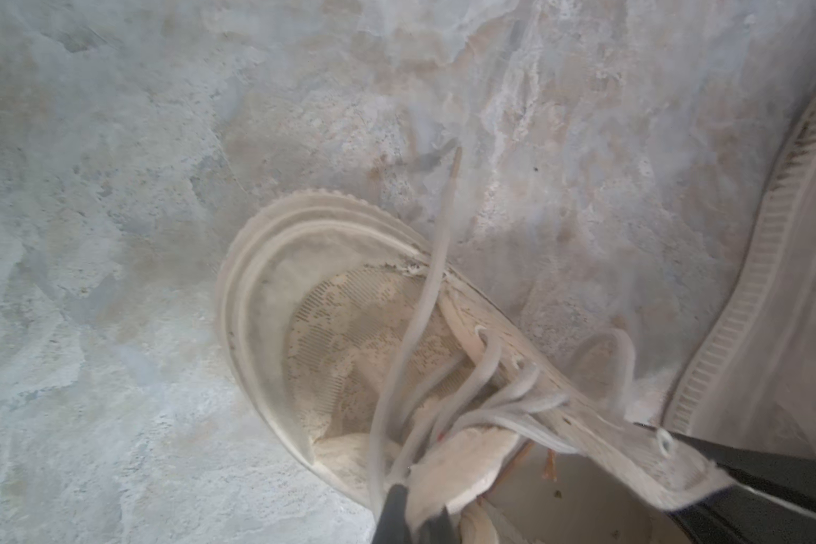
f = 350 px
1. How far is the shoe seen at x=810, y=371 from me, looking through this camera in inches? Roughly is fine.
6 inches.
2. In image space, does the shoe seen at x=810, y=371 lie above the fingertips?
Yes.
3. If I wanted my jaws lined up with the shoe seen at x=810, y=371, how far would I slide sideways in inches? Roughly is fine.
7 inches to the right.
